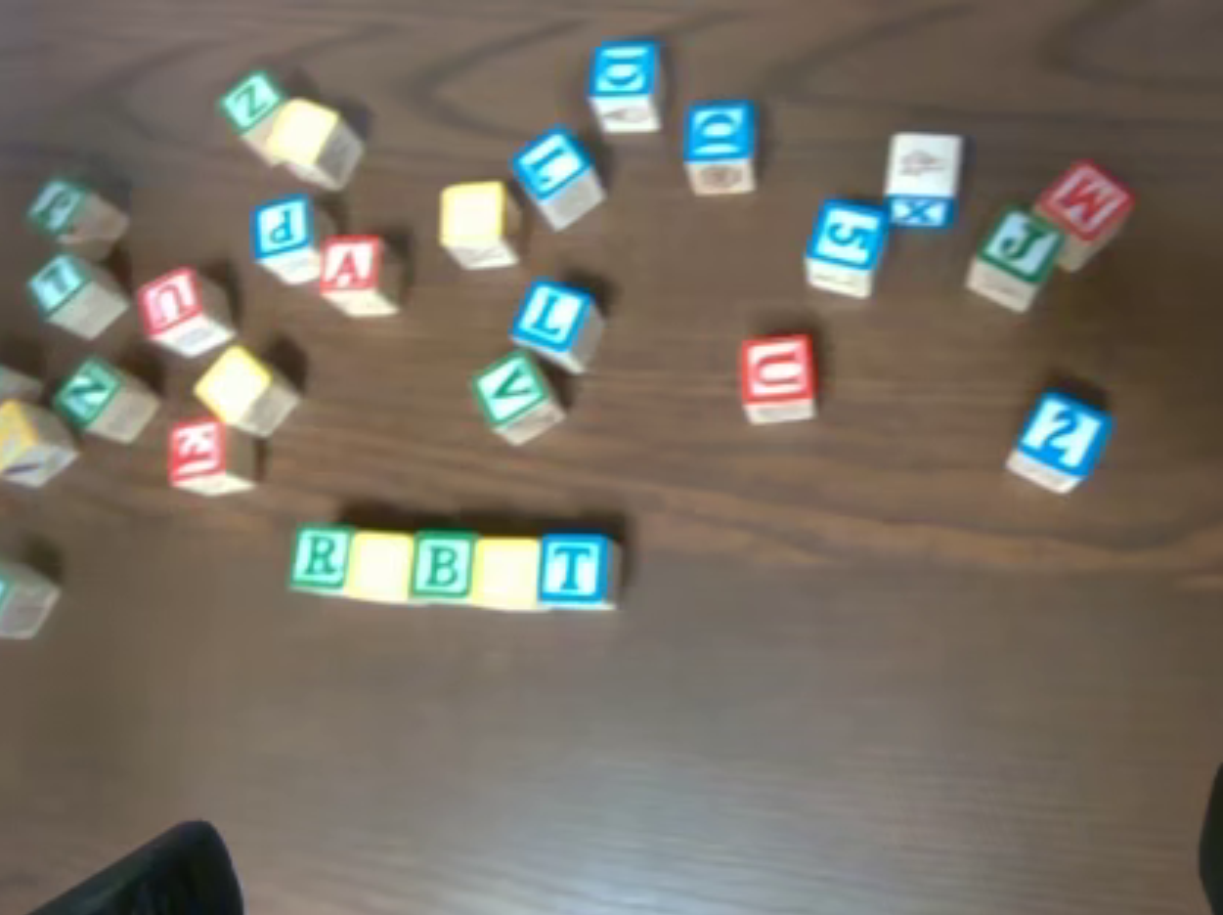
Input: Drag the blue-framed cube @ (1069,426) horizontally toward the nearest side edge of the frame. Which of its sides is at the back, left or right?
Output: left
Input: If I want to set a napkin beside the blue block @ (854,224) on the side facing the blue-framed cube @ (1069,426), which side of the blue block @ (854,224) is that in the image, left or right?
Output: right
